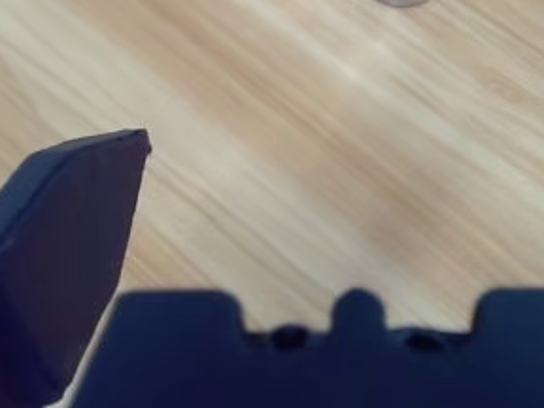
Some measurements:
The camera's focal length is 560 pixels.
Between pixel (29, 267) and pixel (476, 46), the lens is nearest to pixel (29, 267).
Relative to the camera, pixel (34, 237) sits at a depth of 3 inches.
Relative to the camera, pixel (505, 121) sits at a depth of 14 inches.
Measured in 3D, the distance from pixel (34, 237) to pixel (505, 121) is 13 inches.
